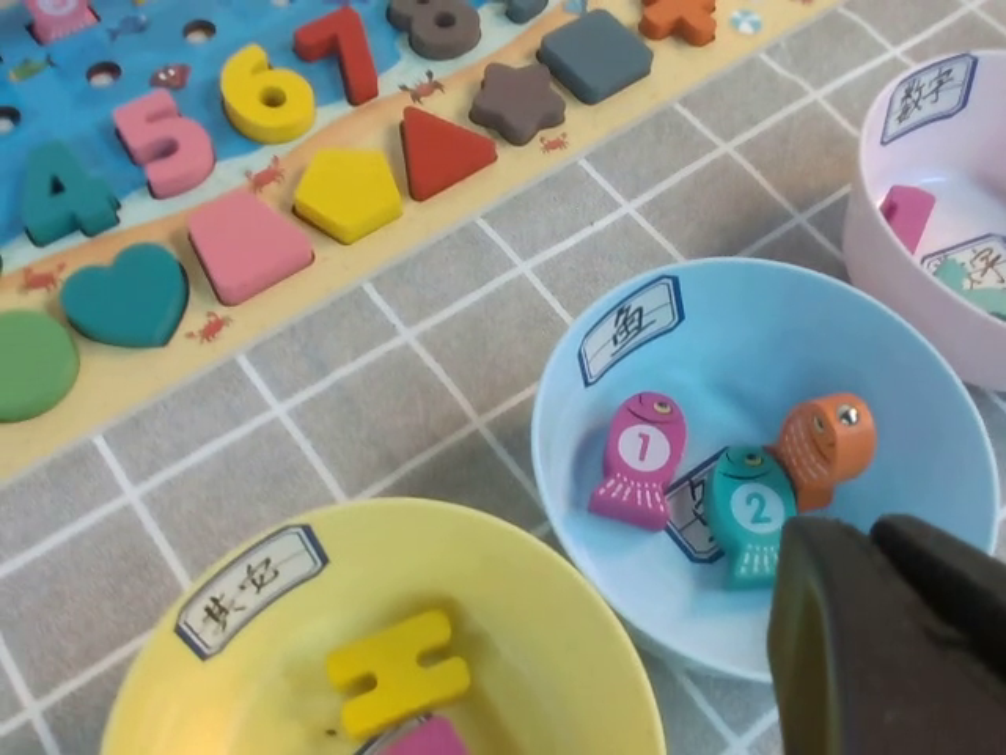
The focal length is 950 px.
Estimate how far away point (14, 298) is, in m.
0.31
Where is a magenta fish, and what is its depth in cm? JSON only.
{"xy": [635, 460], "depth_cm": 27.6}
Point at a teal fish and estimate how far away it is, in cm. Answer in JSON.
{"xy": [747, 510], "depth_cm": 27.2}
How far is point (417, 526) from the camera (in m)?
0.23
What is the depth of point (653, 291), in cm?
27.4
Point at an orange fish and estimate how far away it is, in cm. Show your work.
Position in the image: (824, 441)
Opposite edges: (804, 401), (844, 480)
Size in the image = √((844 - 804)² + (480 - 401)²) = 89 px
True size ≈ 2.4 cm
Distance from the camera = focal length × true size / size in the image = 950 × 2.4 / 89 = 25.6 cm
